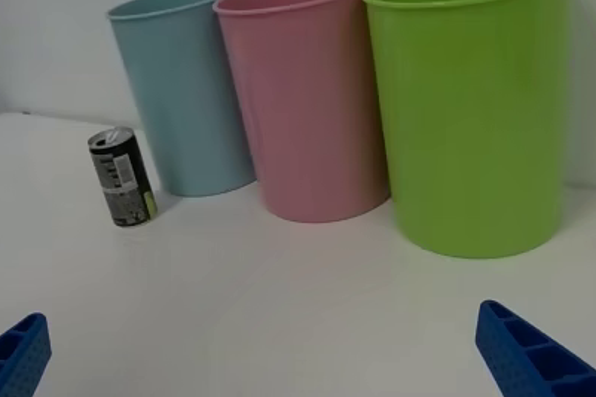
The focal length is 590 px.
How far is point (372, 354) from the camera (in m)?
0.422
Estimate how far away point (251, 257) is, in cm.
56.4
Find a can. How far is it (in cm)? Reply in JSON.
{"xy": [124, 179], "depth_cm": 63.5}
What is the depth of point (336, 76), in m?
0.505
